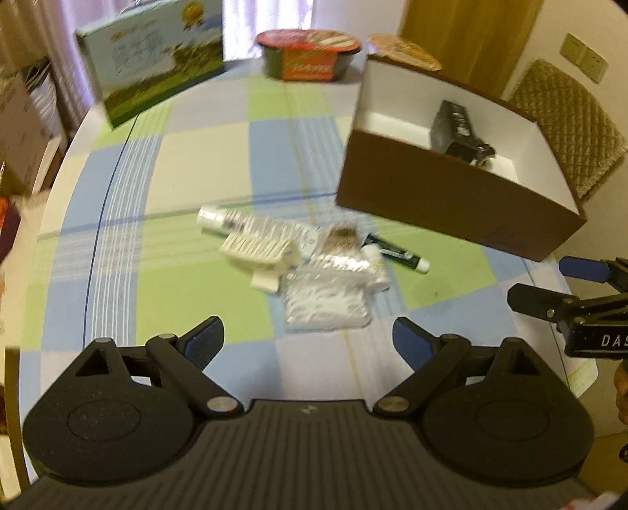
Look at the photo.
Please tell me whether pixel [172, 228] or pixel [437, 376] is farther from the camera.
Pixel [172, 228].
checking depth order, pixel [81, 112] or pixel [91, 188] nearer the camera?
Pixel [91, 188].
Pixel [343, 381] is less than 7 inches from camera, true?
No.
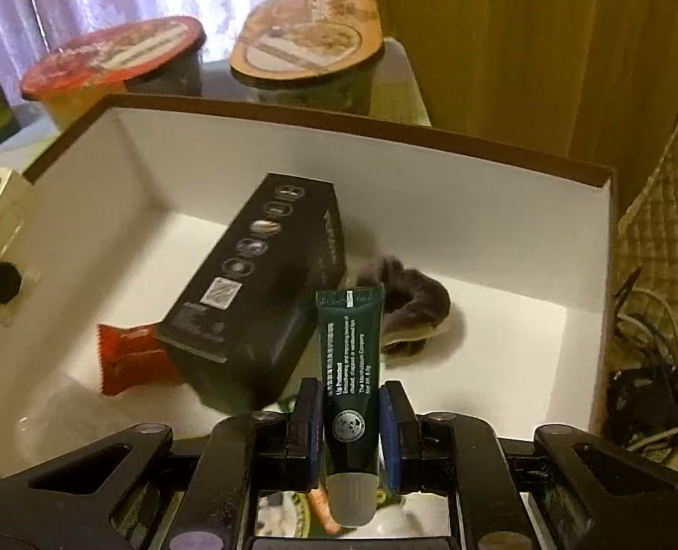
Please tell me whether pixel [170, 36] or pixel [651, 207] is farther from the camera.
Pixel [651, 207].
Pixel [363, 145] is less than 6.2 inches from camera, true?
No.
